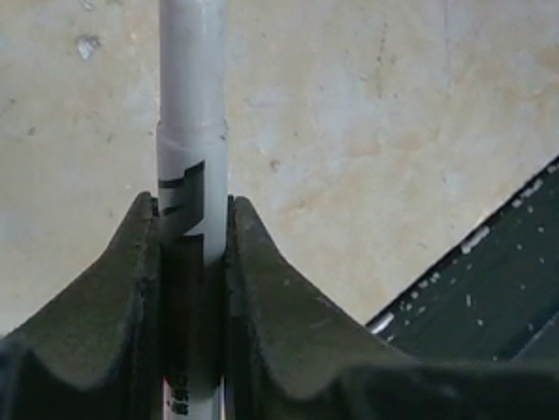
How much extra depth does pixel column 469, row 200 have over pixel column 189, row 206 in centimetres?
About 25.3 centimeters

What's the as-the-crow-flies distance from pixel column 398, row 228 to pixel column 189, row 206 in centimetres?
About 24.1 centimeters

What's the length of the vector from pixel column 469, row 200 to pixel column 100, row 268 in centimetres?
About 27.7 centimeters

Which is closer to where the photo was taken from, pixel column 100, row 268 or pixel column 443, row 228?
Pixel column 100, row 268

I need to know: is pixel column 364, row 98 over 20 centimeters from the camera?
Yep

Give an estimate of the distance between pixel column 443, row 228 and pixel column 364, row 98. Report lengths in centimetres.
About 7.5 centimeters

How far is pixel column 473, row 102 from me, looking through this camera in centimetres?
About 35.0 centimeters

